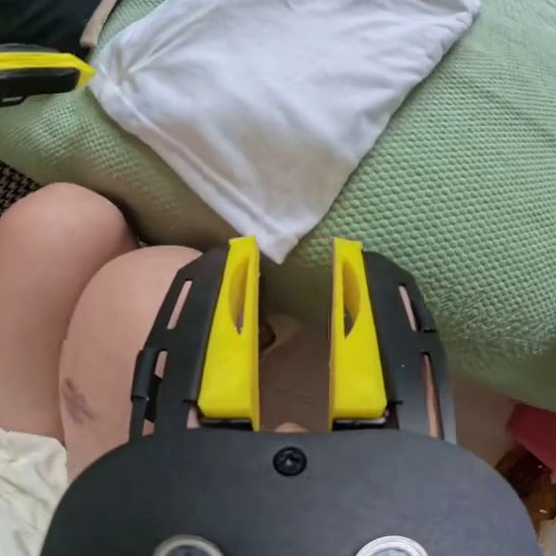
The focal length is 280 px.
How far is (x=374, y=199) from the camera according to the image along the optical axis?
177mm

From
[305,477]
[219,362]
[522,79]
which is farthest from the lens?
[522,79]

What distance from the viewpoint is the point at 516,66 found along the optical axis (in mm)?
153

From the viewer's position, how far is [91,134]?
0.21 metres

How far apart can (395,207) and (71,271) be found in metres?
0.24

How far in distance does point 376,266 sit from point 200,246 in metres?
0.17

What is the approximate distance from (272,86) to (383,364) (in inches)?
8.05

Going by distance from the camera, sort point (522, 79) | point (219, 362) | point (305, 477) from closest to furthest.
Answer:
point (305, 477) < point (219, 362) < point (522, 79)

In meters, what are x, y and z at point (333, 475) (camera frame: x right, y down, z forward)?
(0.010, 0.038, 0.046)

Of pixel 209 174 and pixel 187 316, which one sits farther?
pixel 209 174

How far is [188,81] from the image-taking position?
0.19 m

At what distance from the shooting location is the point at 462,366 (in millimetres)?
207

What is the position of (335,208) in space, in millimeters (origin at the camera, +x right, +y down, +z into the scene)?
(40, -48, 184)

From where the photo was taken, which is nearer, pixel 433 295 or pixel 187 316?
pixel 187 316

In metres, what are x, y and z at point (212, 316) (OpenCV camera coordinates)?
(-0.020, 0.012, 0.084)

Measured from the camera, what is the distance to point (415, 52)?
16.9cm

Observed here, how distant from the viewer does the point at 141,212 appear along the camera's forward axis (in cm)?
22.7

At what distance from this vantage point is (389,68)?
174 mm

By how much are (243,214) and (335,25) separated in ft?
0.64

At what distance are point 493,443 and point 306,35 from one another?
1024mm

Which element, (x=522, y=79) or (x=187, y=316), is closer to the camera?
(x=187, y=316)

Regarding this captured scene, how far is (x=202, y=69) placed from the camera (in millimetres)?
186
